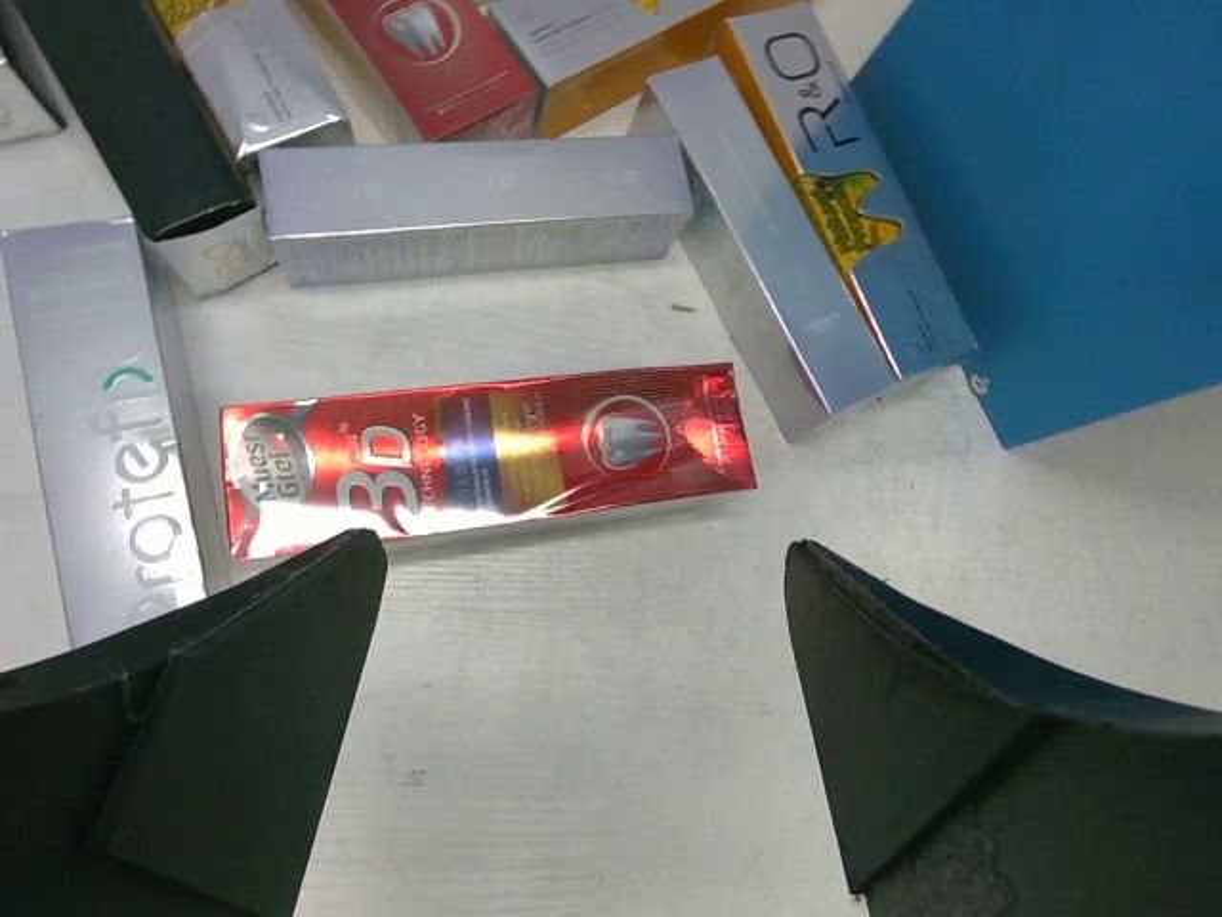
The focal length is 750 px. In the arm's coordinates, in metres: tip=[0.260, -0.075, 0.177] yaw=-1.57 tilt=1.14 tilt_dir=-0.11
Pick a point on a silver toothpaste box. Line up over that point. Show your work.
Silver toothpaste box: at (409, 211)
Where the gripper would land: (510, 602)
Error right in the image ≈ -0.049 m
Error up in the image ≈ 0.144 m
Image right, in the arm's axes = (cos(yaw), sin(yaw)) = (cos(-1.57), sin(-1.57)) = (0.001, -1.000)
Image up, in the arm's axes = (-sin(yaw), cos(yaw)) = (1.000, 0.001)
Move = error right × image right + error up × image up = -0.049 × (0.001, -1.000) + 0.144 × (1.000, 0.001) = (0.144, 0.049) m
Target = tip + move = (0.260, -0.075) + (0.144, 0.049) = (0.404, -0.026) m
Length of the move = √(0.144² + 0.049²) = 0.152 m
Lined up before the move (within 0.02 m)? 0.152 ≥ 0.02, so no
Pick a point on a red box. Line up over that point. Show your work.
Red box: at (417, 463)
Where the gripper would land: (510, 602)
Error right in the image ≈ -0.039 m
Error up in the image ≈ 0.046 m
Image right, in the arm's axes = (cos(yaw), sin(yaw)) = (cos(-1.57), sin(-1.57)) = (0.001, -1.000)
Image up, in the arm's axes = (-sin(yaw), cos(yaw)) = (1.000, 0.001)
Move = error right × image right + error up × image up = -0.039 × (0.001, -1.000) + 0.046 × (1.000, 0.001) = (0.046, 0.039) m
Target = tip + move = (0.260, -0.075) + (0.046, 0.039) = (0.306, -0.036) m
Length of the move = √(0.046² + 0.039²) = 0.060 m
Lined up before the move (within 0.02 m)? 0.060 ≥ 0.02, so no
